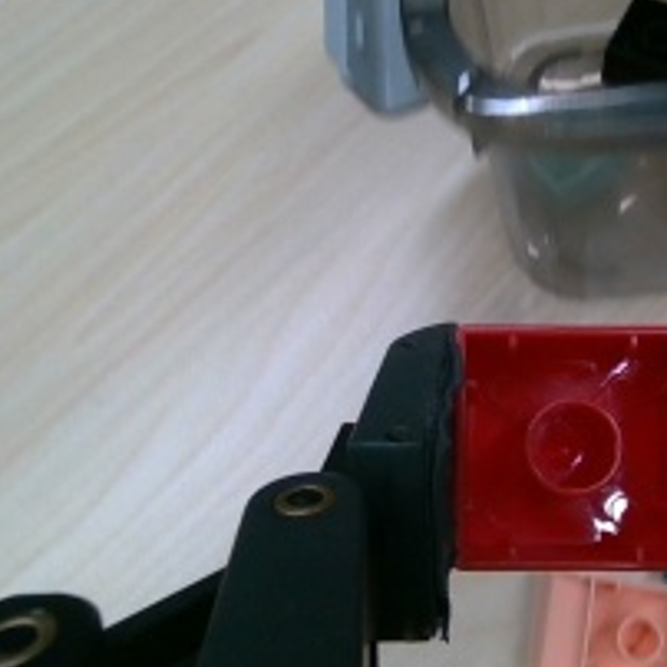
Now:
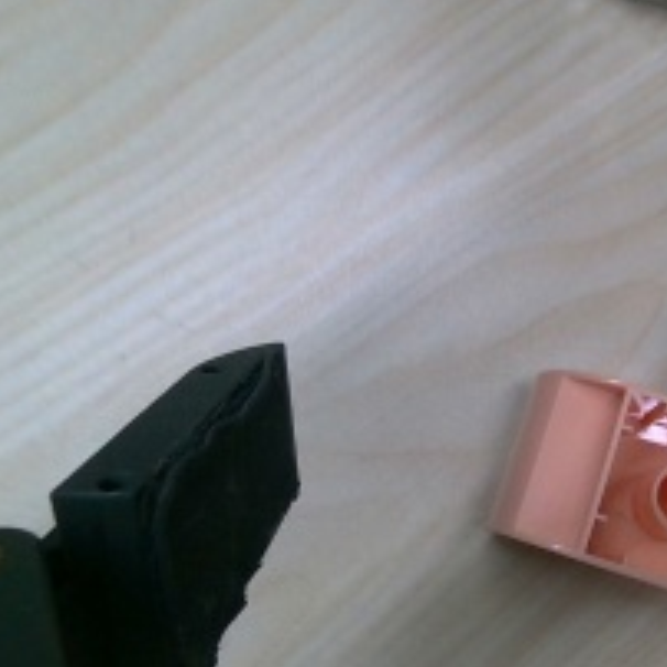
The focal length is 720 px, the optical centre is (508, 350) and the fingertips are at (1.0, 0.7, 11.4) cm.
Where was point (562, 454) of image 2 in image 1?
[561, 623]
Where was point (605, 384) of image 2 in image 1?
[579, 576]
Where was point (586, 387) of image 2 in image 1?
[568, 580]
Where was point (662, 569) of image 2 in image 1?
out of view
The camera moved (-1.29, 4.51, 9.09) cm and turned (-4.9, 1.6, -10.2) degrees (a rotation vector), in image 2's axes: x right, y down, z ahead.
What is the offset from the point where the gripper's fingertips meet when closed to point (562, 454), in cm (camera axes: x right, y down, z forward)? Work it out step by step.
In image 1: (561, 623)
Lens distortion: small
Without the rotation = (561, 623) rotated by (4.9, -1.6, 10.2) degrees = (497, 558)
Shift in y = 558 - 454 = 104 px
Pixels from centre = 558 - 350 = 208 px
Depth = (focal length * move down - pixels from centre * move ahead) / shift = (720 * 4.51 - 208 * 9.09) / 104 = (3247.2 - 1890.72) / 104 = 1356.48 / 104 = 13.0 cm
Right of the camera = (x - centre x) * depth / focal length = (562 - 508) * 13.0 / 720 = 1.0 cm
Down from the camera = (y - centre y) * depth / focal length = (454 - 350) * 13.0 / 720 = 1.9 cm
Offset = (right, down, depth) - fingertips = (1.0, 1.9, 13.0) - (1.0, 0.7, 11.4) = (0.0, 1.2, 1.6) cm
Between the fingers? maybe
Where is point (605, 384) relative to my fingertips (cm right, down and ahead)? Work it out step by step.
In image 1: (579, 576)
Lens distortion: small
Without the rotation = (579, 576) rotated by (4.9, -1.6, 10.2) degrees = (523, 517)
Shift in y = 517 - 384 = 133 px
Pixels from centre = 517 - 350 = 167 px
Depth = (focal length * move down - pixels from centre * move ahead) / shift = (720 * 4.51 - 167 * 9.09) / 133 = (3247.2 - 1518.03) / 133 = 1729.17 / 133 = 13.0 cm
Right of the camera = (x - centre x) * depth / focal length = (605 - 508) * 13.0 / 720 = 1.8 cm
Down from the camera = (y - centre y) * depth / focal length = (384 - 350) * 13.0 / 720 = 0.6 cm
Offset = (right, down, depth) - fingertips = (1.8, 0.6, 13.0) - (1.0, 0.7, 11.4) = (0.8, -0.1, 1.6) cm
Between the fingers? no
